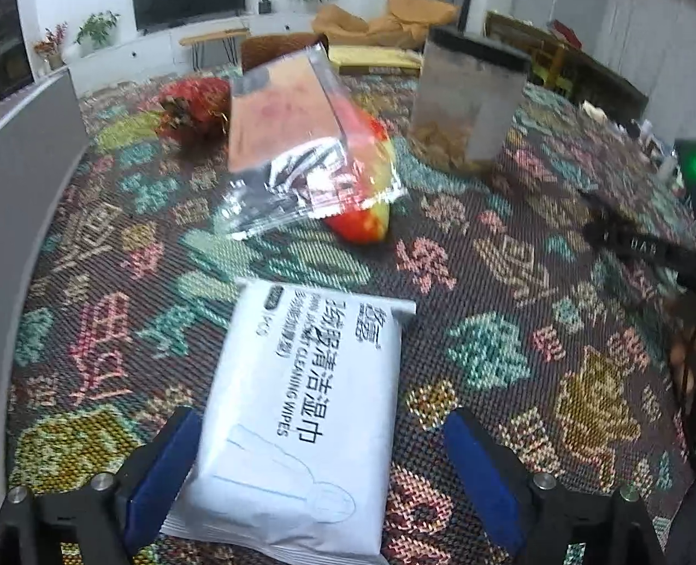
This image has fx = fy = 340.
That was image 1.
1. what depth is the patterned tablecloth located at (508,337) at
Around 16.0 cm
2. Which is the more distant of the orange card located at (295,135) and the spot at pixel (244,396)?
The orange card located at (295,135)
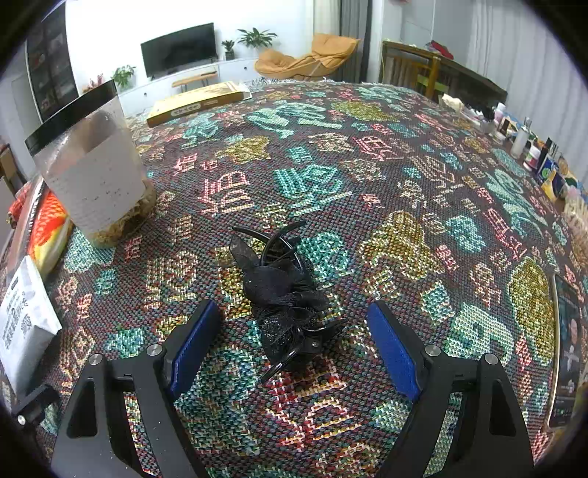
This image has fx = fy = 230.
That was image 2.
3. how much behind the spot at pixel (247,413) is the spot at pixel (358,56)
Around 149.1 cm
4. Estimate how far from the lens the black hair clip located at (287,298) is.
Around 9.1 cm
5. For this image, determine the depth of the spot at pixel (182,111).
Around 30.0 cm
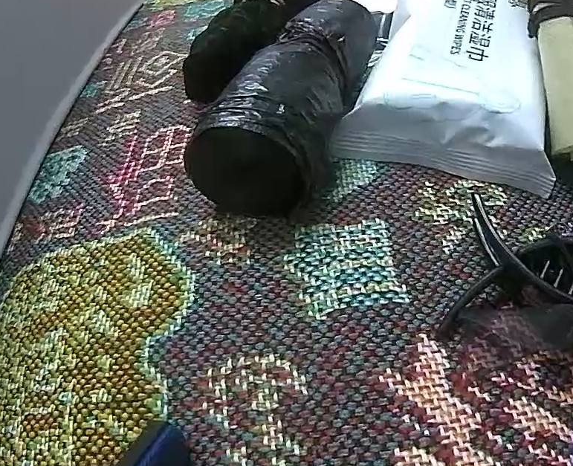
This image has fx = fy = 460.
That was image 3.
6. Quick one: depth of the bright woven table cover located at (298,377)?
Around 11.4 cm
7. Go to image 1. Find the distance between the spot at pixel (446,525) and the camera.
Around 10.0 cm
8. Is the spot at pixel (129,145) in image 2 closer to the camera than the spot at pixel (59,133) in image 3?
Yes
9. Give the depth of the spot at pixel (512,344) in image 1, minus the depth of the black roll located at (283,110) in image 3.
2.4 cm
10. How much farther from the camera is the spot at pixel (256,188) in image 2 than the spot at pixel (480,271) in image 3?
4.7 cm
